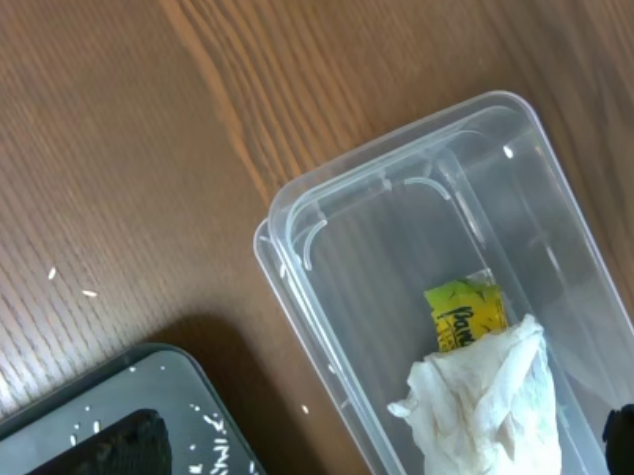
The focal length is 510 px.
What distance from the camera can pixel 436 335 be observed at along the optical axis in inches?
12.66

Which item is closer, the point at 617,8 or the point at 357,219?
the point at 357,219

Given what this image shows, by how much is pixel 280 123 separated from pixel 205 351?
0.142 metres

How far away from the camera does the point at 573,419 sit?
0.328 m

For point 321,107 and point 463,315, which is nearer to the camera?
point 463,315

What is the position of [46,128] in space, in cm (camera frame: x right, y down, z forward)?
(-14.6, -5.9, 30.0)

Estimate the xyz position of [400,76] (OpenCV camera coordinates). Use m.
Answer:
(0.055, -0.105, 0.333)

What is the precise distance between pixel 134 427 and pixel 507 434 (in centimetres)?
26.0

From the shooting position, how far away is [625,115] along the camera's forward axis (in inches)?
14.16

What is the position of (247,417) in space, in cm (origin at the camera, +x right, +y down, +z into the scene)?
(-4.0, 10.6, 30.3)

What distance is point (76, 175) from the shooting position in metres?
0.300

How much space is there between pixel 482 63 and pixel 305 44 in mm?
121

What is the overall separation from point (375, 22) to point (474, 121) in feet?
0.417

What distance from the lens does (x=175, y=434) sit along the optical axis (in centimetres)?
29.2

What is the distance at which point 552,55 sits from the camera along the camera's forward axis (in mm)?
353

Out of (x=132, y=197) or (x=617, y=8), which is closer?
(x=132, y=197)

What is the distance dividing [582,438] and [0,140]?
0.400m

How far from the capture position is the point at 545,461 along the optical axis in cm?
29.5

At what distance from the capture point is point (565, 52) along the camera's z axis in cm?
35.5

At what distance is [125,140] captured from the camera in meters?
0.306

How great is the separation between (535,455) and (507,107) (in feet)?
0.688
